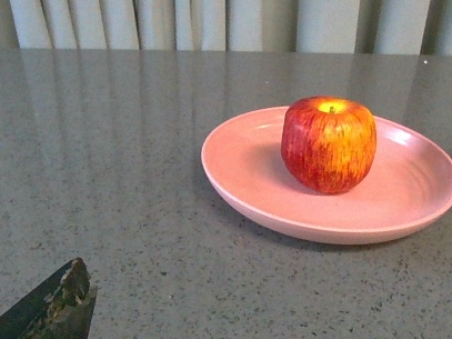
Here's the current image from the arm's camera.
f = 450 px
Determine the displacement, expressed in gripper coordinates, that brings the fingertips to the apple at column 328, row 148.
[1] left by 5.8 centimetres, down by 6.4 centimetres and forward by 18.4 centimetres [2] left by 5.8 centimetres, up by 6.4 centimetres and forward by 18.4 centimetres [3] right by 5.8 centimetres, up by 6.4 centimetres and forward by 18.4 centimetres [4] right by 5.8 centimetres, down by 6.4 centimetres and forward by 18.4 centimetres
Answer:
4
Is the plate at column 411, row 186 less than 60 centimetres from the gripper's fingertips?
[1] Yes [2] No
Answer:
1
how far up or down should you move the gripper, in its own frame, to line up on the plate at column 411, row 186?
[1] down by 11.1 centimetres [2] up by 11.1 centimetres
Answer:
1
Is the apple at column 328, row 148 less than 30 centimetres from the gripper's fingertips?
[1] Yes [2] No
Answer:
1
